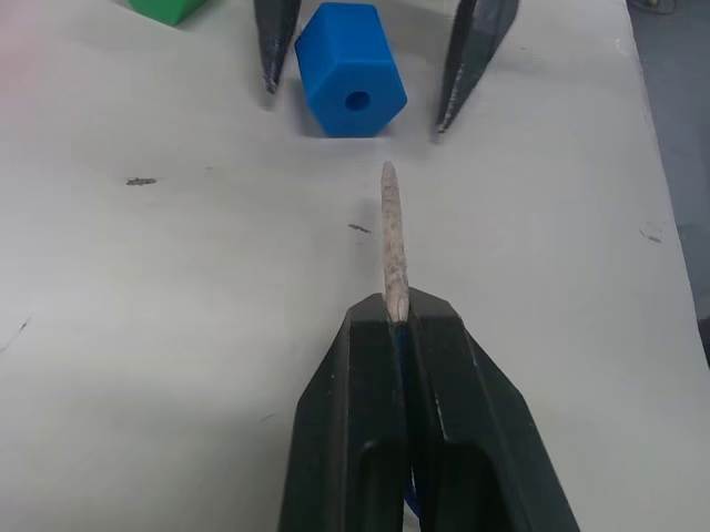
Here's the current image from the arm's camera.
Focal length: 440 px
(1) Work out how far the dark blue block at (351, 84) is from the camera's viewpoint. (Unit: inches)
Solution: 4.9 in.
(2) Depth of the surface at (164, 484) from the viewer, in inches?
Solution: 3.5 in.
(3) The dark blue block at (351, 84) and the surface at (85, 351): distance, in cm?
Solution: 9.7 cm.
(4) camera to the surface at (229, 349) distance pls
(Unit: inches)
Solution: 4.1 in.
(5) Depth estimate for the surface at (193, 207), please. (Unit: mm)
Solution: 126 mm.
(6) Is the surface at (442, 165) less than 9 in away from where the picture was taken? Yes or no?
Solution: Yes.
